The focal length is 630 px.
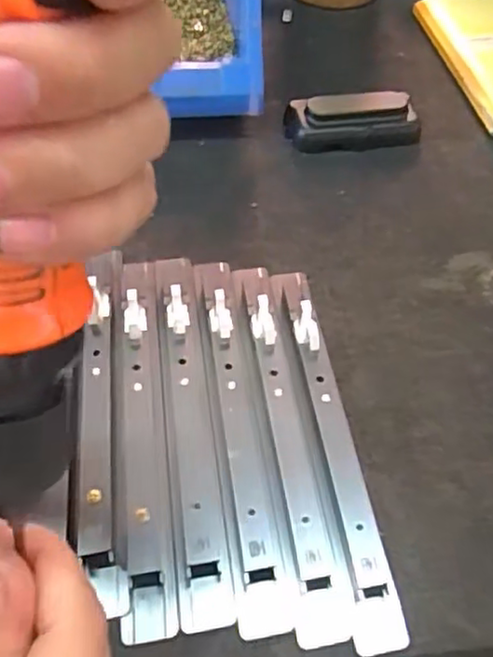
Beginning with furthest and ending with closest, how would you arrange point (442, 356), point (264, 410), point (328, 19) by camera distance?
point (328, 19)
point (442, 356)
point (264, 410)

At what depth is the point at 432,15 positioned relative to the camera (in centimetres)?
56.3

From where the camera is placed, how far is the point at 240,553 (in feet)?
0.99

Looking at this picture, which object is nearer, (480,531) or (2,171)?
(2,171)

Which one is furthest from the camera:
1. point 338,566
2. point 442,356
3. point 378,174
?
point 378,174

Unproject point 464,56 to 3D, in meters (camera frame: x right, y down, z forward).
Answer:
(0.204, -0.255, 0.544)

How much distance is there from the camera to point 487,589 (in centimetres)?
31.0

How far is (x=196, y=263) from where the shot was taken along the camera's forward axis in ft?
1.34

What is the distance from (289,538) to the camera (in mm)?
304

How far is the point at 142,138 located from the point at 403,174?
365mm

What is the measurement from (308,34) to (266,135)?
17.3 cm

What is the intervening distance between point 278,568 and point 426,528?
7.9cm

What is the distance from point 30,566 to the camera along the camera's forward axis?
8.15 inches

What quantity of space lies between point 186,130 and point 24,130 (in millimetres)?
388

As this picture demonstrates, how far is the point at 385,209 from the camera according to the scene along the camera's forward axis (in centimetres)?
44.7

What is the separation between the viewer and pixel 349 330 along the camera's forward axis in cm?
38.8

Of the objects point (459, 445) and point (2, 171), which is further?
point (459, 445)

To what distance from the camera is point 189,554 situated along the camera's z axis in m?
0.30

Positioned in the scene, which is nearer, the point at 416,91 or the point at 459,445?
the point at 459,445

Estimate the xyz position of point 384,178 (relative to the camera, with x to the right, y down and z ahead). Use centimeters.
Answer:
(10.7, -11.7, 46.6)

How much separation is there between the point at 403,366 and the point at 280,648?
0.531ft

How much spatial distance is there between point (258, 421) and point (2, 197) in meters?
0.23

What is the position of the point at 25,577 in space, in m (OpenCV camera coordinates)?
(-0.065, 0.072, 0.203)
